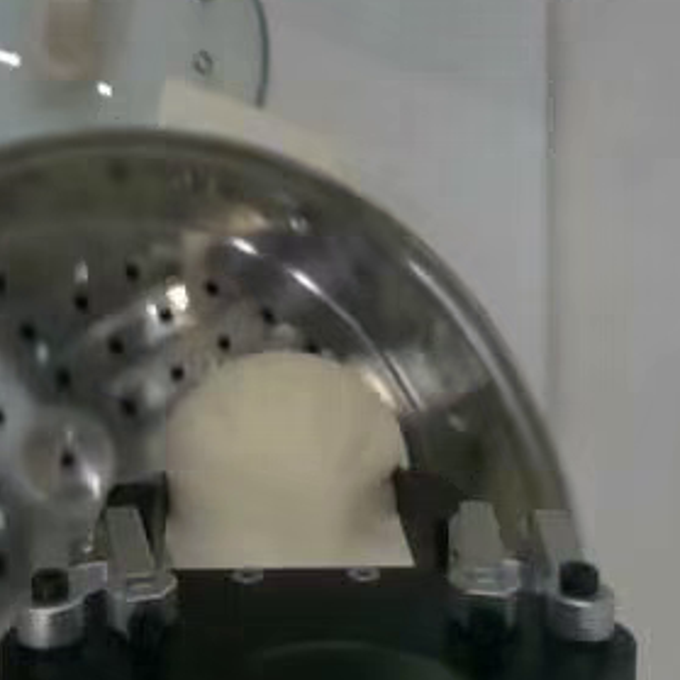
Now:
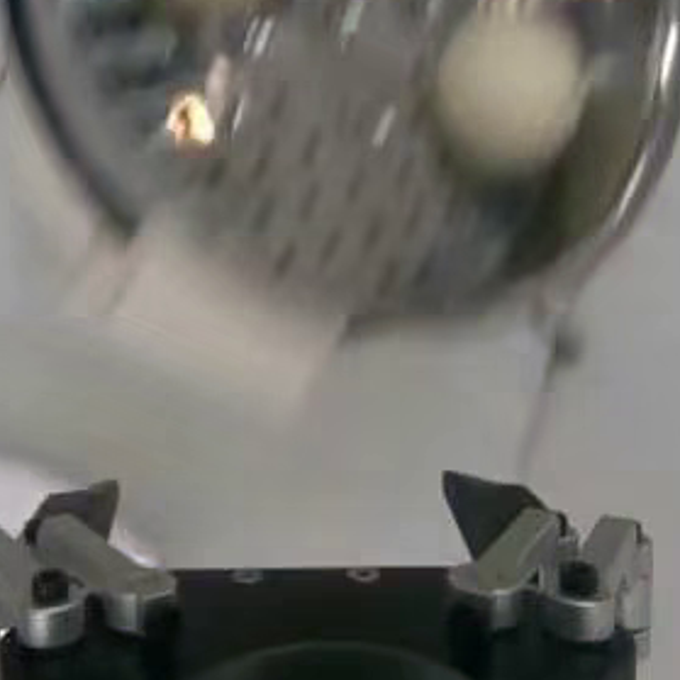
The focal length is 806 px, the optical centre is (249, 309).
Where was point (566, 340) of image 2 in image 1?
hidden
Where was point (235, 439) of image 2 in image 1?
out of view
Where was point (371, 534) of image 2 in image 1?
out of view
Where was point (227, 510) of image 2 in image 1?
out of view
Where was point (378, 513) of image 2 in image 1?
out of view
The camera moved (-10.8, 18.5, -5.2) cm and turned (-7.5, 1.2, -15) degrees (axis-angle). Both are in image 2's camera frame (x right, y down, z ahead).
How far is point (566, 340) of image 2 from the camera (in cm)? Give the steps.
Match in image 1: hidden, so can't triangulate
Depth by eye ≈ 60.0 cm
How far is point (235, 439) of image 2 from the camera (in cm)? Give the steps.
Match in image 1: out of view, so can't triangulate
Depth by eye ≈ 49.5 cm
